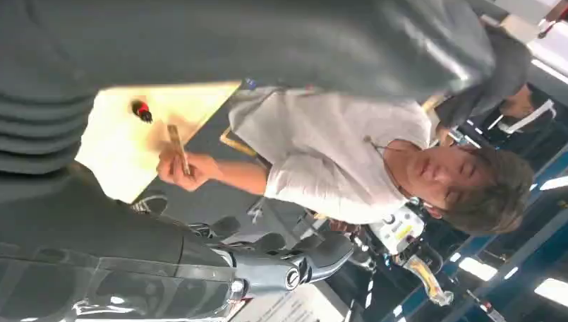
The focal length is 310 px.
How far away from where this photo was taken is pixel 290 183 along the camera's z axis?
801 mm

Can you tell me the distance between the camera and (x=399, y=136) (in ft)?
2.77

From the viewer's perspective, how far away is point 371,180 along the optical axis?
816 millimetres

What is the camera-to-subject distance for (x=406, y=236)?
1.64m

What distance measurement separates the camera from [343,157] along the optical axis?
2.723ft

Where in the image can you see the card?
[180, 149]

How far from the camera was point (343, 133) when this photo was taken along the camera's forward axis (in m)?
0.85
